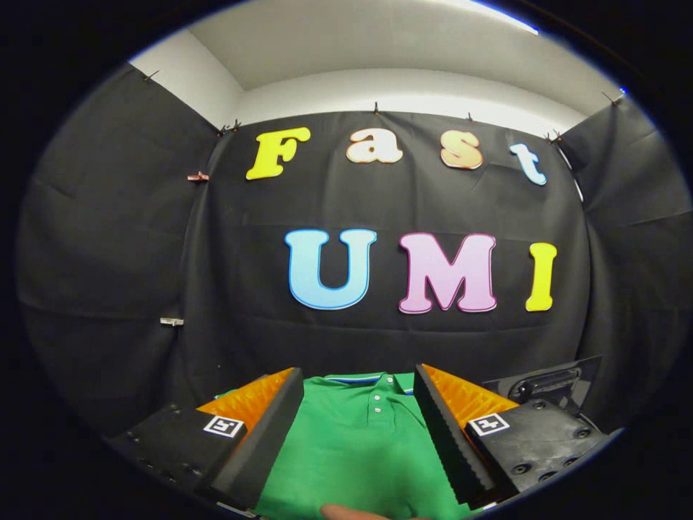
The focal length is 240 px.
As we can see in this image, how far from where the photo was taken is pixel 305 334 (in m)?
0.805

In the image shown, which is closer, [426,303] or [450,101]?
[426,303]

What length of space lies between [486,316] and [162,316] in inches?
50.23

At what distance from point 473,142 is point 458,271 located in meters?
0.702

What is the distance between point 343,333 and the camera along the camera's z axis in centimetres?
78.6

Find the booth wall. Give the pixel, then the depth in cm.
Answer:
(398,339), 75.3 cm

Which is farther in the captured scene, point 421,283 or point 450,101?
point 450,101

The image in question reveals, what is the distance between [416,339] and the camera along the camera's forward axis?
2.442ft

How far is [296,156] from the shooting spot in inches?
36.70

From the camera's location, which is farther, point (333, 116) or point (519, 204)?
point (333, 116)

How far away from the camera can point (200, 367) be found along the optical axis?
0.806 m

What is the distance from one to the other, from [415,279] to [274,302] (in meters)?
0.519

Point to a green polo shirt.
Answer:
[363,448]

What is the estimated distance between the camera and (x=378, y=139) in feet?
2.952

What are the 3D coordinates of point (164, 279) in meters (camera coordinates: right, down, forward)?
(-0.769, 0.080, 0.778)

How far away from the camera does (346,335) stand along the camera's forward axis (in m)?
0.783

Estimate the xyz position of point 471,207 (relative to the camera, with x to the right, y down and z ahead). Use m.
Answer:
(0.471, -0.236, 0.796)

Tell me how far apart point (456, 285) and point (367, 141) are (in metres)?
0.764

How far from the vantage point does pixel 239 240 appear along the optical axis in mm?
902
